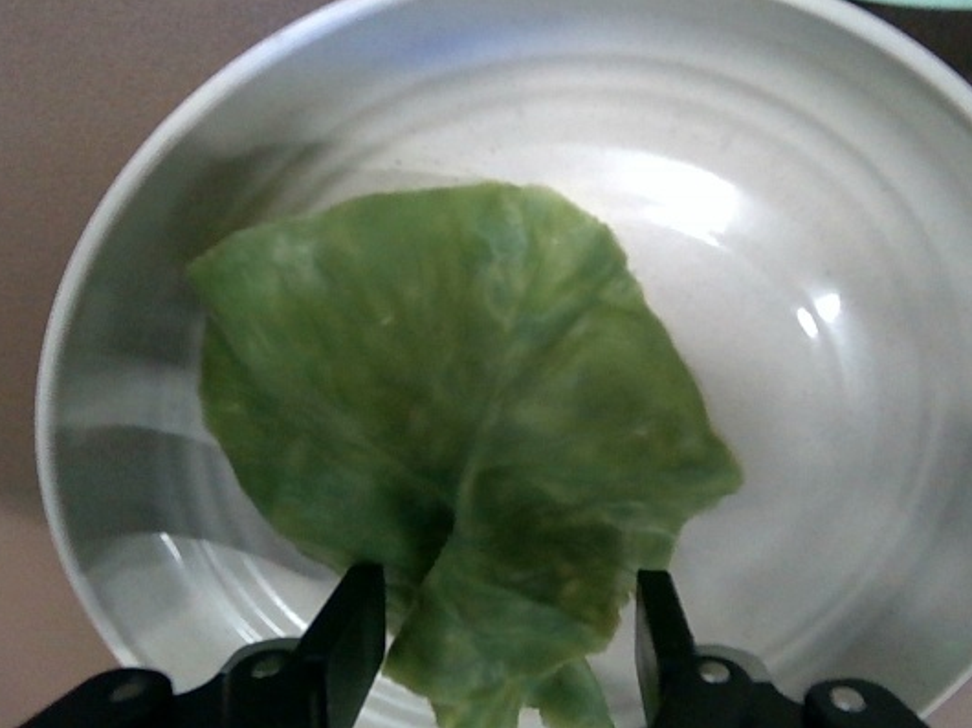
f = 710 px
On which side, left or right, of the fingers is the beige plate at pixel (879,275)? -> right
in gripper frame, up/down to the lettuce? Answer in inches. Number only. Count up as positive. -> 1.9
sideways move needed to align with the lettuce? Answer in inches. Number only. Use signs: + is left. -> 0.4
In the wrist cam, what up/down offset separates the end effector's pointing axis from the beige plate? Answer in inches. Number only. Count up as positive. -> 3.1
